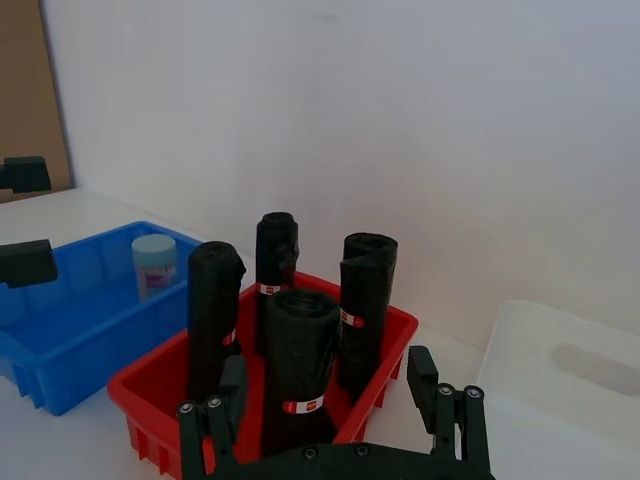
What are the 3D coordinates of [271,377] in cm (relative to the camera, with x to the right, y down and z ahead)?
(-3.1, 9.1, 26.1)

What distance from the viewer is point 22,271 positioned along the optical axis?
165 millimetres

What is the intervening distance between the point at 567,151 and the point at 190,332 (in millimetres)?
378

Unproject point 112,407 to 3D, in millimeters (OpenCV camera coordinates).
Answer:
(-185, 150, 351)

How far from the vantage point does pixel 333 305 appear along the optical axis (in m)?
0.253

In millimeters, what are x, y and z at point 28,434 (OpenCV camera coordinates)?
(-239, 160, 322)

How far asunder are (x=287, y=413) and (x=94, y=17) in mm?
714

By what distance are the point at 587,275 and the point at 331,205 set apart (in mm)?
301

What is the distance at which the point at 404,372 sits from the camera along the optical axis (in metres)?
0.430

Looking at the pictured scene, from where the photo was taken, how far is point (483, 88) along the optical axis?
0.391 m

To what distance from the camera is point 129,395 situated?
28.3cm

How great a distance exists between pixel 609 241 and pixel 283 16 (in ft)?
1.437

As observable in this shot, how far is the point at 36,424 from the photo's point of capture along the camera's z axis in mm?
330

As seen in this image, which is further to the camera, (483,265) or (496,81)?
(483,265)

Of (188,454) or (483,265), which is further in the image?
(483,265)

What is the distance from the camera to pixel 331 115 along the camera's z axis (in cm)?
49.0

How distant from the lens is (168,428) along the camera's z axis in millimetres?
263

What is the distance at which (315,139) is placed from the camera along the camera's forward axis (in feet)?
1.680

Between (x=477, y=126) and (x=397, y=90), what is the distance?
0.096 metres

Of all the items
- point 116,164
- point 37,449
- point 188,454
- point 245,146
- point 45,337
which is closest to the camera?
point 188,454

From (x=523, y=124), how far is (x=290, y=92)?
279 millimetres

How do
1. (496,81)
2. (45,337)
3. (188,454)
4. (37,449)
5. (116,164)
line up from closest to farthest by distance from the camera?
(188,454), (37,449), (496,81), (45,337), (116,164)

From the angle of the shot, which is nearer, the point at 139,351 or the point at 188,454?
the point at 188,454
